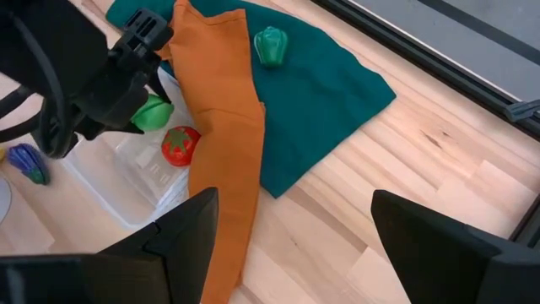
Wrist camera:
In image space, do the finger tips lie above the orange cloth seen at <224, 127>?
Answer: No.
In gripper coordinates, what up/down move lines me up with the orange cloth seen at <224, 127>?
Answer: In the gripper's frame, the vertical correction needed to align with the orange cloth seen at <224, 127> is 2.4 cm down.
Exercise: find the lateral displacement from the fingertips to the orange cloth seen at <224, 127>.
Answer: It's 5.9 cm to the left.
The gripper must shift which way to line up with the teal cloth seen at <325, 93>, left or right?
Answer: For the teal cloth seen at <325, 93>, it's right.
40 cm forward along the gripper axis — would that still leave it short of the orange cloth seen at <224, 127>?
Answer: no
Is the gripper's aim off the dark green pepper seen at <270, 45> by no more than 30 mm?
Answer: no
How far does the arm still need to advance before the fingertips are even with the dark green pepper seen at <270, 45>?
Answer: About 32.2 cm.
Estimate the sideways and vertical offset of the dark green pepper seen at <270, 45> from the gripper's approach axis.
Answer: The gripper should go 0.7 cm to the left and 6.5 cm up.
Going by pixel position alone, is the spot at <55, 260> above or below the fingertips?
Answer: In the picture, the spot at <55, 260> is below the fingertips.
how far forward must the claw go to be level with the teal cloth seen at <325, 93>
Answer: I'd say 30.6 cm.
